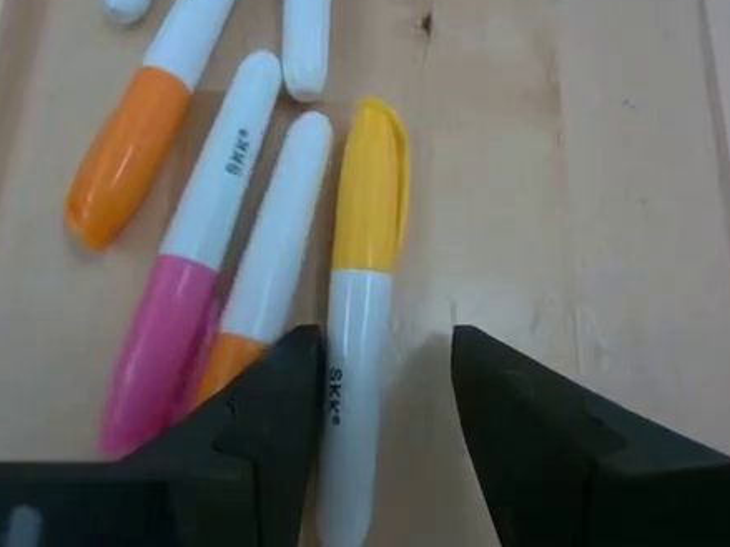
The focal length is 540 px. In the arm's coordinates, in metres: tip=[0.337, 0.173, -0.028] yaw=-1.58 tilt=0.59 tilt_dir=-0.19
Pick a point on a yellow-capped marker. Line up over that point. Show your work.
Yellow-capped marker: at (360, 306)
Spot straight below the gripper: (384, 342)
Error right in the image ≈ -0.008 m
Error up in the image ≈ 0.005 m
Image right, in the arm's axes = (cos(yaw), sin(yaw)) = (cos(-1.58), sin(-1.58)) = (-0.009, -1.000)
Image up, in the arm's axes = (-sin(yaw), cos(yaw)) = (1.000, -0.009)
Move = error right × image right + error up × image up = -0.008 × (-0.009, -1.000) + 0.005 × (1.000, -0.009) = (0.005, 0.008) m
Goal = tip + move = (0.337, 0.173) + (0.005, 0.008) = (0.342, 0.181) m
Distance to move = √(0.005² + 0.008²) = 0.009 m
Lined up before moving (within 0.02 m)? 0.009 < 0.02, so yes
